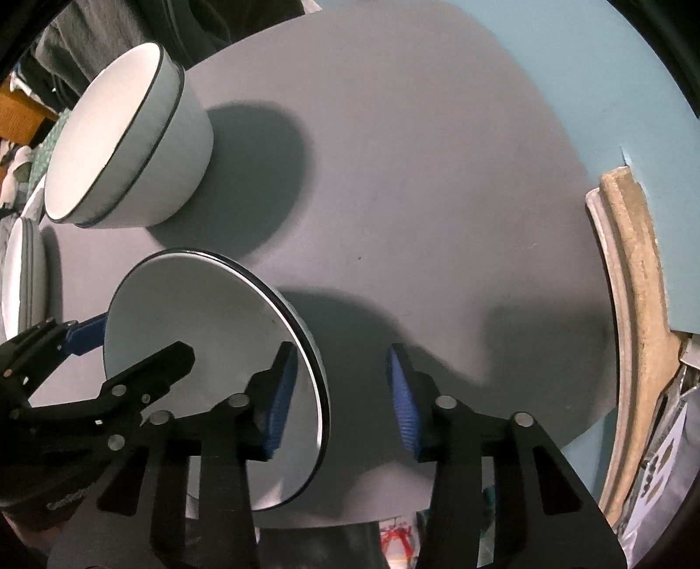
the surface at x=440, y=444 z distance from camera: 0.064 meters
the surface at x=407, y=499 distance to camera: 0.136 meters
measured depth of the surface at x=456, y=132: 0.138 meters
